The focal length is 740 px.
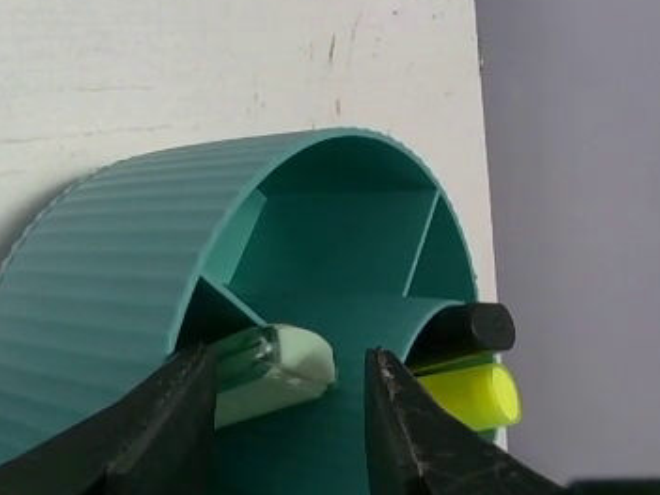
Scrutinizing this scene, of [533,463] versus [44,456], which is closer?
[44,456]

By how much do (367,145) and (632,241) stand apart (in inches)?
14.22

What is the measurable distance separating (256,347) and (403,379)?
3.9 cm

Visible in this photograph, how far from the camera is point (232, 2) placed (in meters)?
0.289

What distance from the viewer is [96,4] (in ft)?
0.780

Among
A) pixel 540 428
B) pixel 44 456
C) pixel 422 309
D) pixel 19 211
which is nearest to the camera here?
pixel 44 456

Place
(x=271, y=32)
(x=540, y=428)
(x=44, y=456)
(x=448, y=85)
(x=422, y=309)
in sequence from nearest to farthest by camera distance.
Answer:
(x=44, y=456), (x=422, y=309), (x=271, y=32), (x=448, y=85), (x=540, y=428)

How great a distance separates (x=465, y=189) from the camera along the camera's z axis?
0.463 meters

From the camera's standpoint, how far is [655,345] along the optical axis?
20.25 inches

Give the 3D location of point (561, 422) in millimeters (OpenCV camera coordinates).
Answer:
(178, 135, 565)

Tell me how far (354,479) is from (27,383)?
7.6 cm

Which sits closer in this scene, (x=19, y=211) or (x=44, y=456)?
(x=44, y=456)

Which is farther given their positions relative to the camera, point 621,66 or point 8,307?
point 621,66

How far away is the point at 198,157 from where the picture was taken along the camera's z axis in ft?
0.612

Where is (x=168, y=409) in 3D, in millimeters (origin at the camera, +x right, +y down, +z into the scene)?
(-23, 23, 106)

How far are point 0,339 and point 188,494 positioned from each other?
79mm

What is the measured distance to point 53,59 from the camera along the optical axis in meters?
0.224

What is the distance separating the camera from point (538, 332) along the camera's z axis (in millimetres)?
557

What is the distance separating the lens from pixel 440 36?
43.3 centimetres

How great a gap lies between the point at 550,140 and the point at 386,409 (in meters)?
0.450

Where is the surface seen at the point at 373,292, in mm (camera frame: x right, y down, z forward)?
(13, 13, 215)

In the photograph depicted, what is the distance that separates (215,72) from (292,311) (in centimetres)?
12.7

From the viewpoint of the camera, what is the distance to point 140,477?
0.288ft
